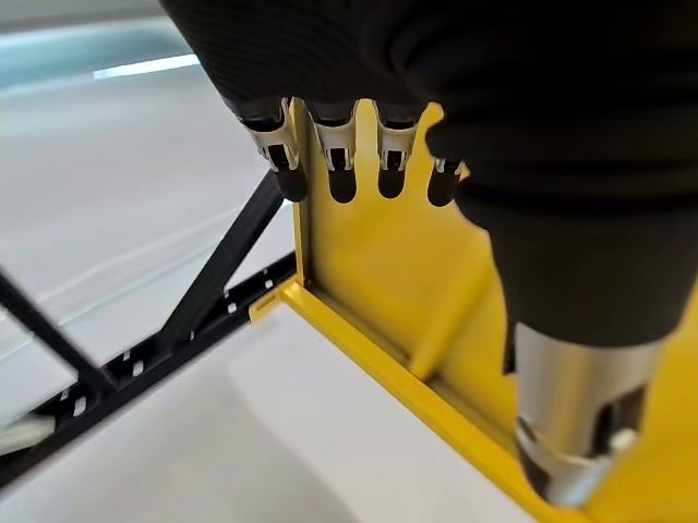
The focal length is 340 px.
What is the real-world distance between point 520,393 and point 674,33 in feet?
0.21

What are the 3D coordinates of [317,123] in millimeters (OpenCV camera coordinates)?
(-16, -67, 145)

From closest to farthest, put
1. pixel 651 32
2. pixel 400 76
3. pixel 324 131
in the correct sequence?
pixel 651 32 < pixel 400 76 < pixel 324 131

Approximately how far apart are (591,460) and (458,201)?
0.06m

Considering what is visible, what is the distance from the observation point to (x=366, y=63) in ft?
0.21

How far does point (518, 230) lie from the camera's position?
0.179 feet

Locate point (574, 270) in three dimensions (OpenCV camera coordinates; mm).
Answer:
(34, -2, 54)

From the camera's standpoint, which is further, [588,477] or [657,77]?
[588,477]

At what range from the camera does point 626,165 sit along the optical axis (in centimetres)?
4.5

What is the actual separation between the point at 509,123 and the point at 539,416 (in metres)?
0.06

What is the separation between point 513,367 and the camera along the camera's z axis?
3.05 inches

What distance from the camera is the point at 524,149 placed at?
49 mm

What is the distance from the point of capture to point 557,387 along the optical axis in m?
0.07

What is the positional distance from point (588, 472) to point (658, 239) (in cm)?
5.0

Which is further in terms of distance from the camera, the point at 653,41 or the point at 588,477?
the point at 588,477

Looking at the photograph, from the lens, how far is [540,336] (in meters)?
0.06

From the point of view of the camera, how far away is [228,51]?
0.07 metres

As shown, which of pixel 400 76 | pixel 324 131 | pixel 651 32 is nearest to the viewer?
pixel 651 32

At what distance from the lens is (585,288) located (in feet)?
0.18

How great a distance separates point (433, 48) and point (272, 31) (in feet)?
0.10

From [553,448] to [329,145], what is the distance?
0.14 meters

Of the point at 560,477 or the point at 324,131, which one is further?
the point at 324,131

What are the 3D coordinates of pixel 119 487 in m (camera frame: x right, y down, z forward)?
(-0.203, 0.177, 0.293)
